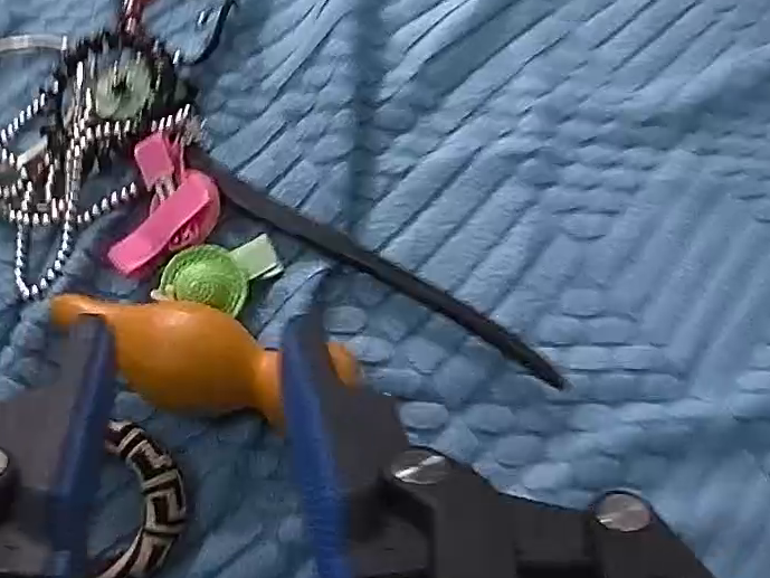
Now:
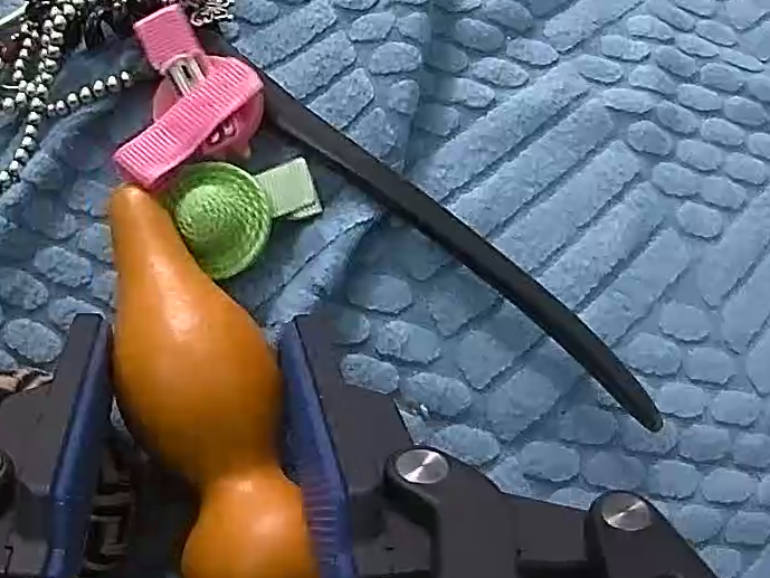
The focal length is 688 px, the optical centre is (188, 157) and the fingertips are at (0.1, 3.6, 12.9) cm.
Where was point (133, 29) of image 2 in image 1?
[132, 153]
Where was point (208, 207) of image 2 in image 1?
[201, 280]
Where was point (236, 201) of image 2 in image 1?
[220, 273]
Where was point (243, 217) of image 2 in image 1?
[227, 284]
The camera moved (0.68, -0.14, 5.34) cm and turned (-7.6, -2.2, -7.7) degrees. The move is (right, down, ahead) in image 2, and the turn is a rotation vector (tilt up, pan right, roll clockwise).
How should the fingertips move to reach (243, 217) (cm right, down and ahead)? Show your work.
Match in image 1: (227, 284)
Lens distortion: too large to triangulate
Estimated depth ≈ 13.5 cm
Right of the camera = (x − centre x) × depth / focal length = (243 − 188) × 13.5 / 688 = 1.1 cm
Down from the camera = (y − centre y) × depth / focal length = (217 − 157) × 13.5 / 688 = 1.2 cm
From the fingertips = (right, down, depth) − fingertips = (1.1, 1.2, 13.5) − (0.1, 3.6, 12.9) = (1.0, -2.4, 0.6) cm
Is that point where the fingertips would close? no
